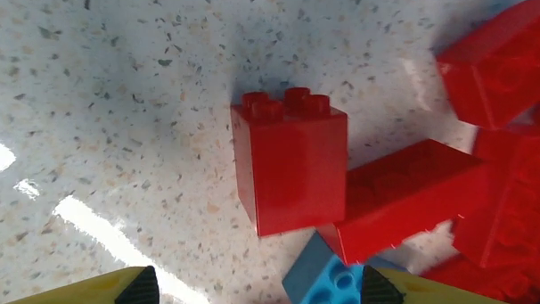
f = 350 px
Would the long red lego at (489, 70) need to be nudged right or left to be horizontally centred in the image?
left
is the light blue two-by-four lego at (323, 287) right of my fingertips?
yep
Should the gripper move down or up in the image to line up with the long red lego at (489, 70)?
up
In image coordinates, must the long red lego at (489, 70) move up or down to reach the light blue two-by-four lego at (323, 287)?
down
